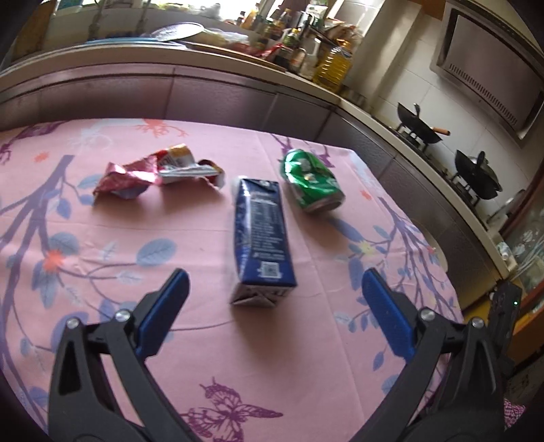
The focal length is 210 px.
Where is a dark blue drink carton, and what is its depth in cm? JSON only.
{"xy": [265, 273], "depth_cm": 14.3}
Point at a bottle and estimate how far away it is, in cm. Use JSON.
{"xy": [329, 75], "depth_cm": 98.2}
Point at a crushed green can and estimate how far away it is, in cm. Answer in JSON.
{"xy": [314, 186], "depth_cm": 26.4}
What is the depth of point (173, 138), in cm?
30.5
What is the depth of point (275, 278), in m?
0.143
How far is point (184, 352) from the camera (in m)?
0.122
